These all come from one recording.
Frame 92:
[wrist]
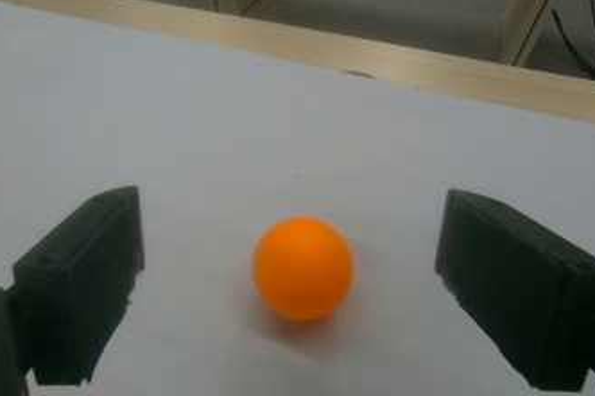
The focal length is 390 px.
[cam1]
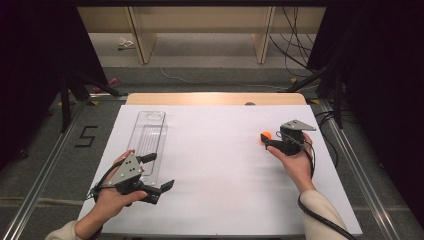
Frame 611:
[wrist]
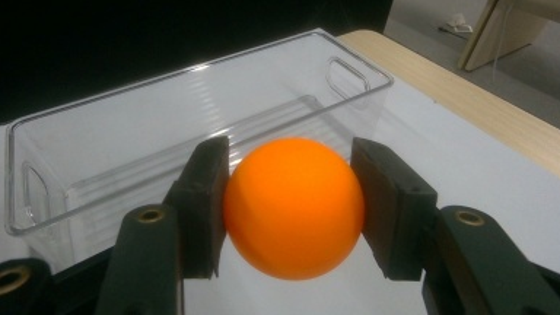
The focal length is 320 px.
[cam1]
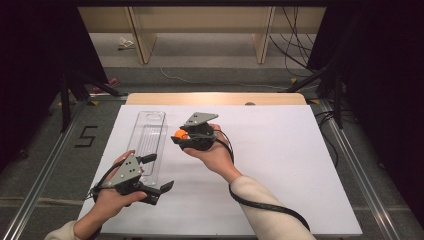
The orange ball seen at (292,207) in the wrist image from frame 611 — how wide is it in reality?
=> ~36 mm
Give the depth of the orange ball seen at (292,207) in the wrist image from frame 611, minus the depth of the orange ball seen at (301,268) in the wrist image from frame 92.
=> -71 mm
